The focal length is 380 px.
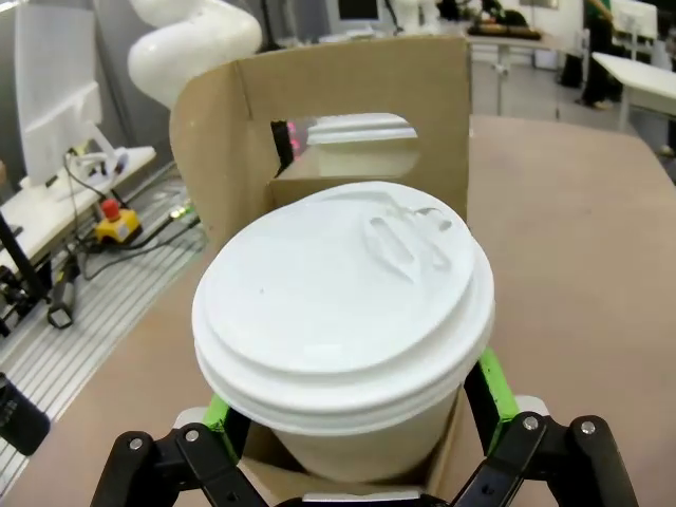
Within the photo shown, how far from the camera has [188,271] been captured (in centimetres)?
40.5

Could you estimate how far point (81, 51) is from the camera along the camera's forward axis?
0.785 metres

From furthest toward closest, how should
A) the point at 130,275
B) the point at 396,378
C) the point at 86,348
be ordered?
the point at 130,275 > the point at 86,348 > the point at 396,378

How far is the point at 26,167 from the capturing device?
1.783ft

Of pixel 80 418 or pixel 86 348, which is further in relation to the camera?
pixel 86 348

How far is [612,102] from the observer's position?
2920 mm

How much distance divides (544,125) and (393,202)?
65.0cm

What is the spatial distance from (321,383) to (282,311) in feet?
0.072

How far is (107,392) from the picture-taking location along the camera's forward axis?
284mm

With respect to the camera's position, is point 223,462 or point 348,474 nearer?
point 223,462

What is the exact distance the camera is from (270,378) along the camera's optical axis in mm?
83

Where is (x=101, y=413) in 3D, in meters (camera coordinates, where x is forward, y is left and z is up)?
(0.266, 0.201, -0.129)

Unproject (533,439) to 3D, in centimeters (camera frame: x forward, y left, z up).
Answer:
(8.1, -4.9, -4.5)

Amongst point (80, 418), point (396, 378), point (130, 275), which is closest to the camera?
point (396, 378)

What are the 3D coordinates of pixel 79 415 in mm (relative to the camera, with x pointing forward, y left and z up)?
(264, 226, -135)

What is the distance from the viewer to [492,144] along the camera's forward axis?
55.3 cm

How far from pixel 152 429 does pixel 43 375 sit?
1.376 ft

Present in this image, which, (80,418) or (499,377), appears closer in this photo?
(499,377)

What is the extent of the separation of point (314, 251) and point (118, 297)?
0.638m

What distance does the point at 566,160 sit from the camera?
489 mm

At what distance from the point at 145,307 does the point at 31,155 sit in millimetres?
377

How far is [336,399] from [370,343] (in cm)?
1.4

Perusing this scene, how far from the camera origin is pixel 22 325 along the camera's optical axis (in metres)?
0.589
